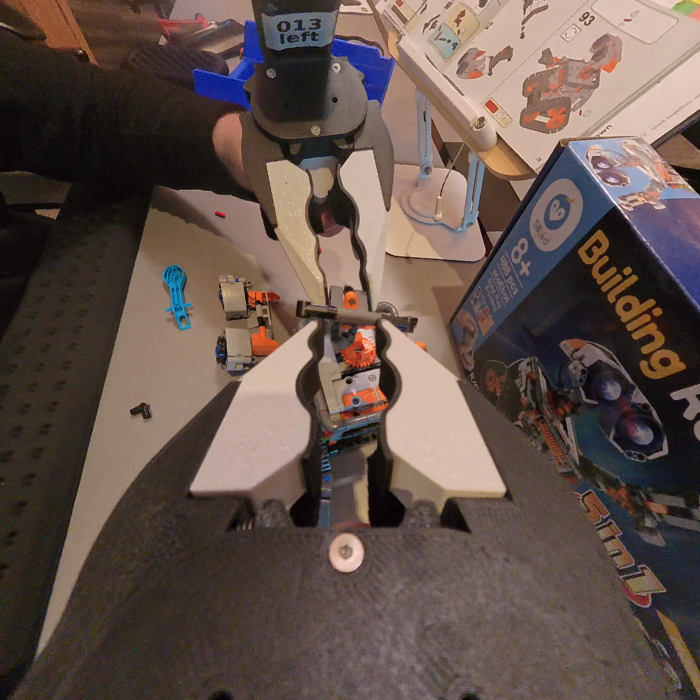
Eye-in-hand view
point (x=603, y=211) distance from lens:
7 inches
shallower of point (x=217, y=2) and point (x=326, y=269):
point (x=326, y=269)
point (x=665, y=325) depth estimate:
6 inches
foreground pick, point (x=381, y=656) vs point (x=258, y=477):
point (x=381, y=656)
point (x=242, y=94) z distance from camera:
17 inches
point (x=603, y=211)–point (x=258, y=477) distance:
9 inches
